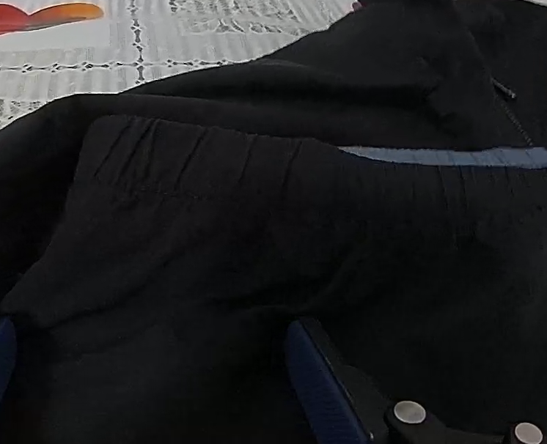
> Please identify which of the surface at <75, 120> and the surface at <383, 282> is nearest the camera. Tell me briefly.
Closer: the surface at <75, 120>
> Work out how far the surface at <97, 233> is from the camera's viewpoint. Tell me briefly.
Approximately 10.3 centimeters.
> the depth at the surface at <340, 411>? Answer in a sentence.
The depth is 8.4 centimeters.
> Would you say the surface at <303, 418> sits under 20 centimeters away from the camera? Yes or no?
yes
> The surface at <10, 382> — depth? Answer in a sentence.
The camera is 9.2 centimeters from the surface at <10, 382>.
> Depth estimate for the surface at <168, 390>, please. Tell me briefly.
10.1 centimeters or so.
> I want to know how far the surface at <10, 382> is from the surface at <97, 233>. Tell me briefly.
Best guess: 4.4 centimeters.
